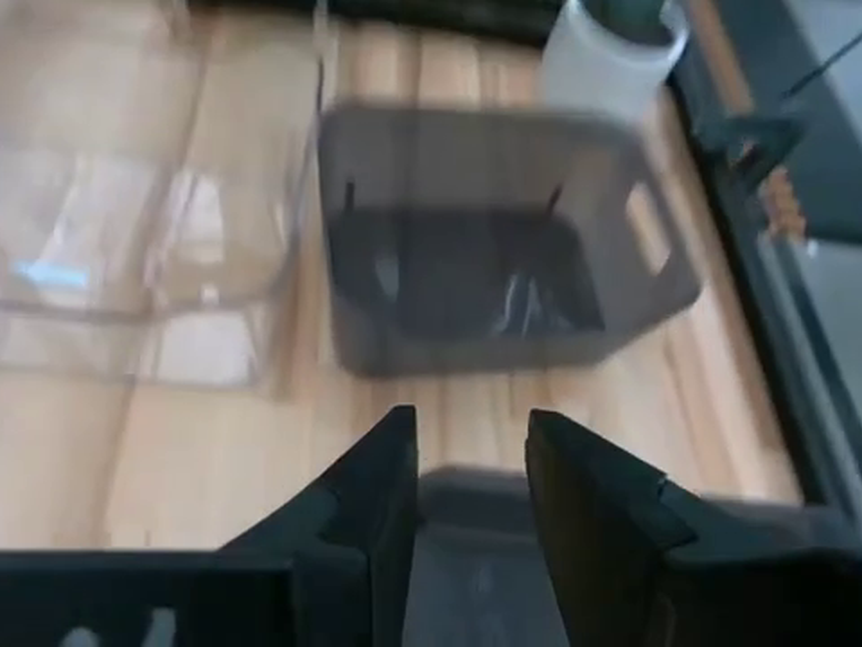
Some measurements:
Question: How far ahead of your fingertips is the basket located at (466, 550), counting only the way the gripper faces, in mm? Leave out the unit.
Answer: 142

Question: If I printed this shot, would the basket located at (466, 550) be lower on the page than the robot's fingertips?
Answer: yes

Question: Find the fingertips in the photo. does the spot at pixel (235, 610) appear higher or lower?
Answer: lower

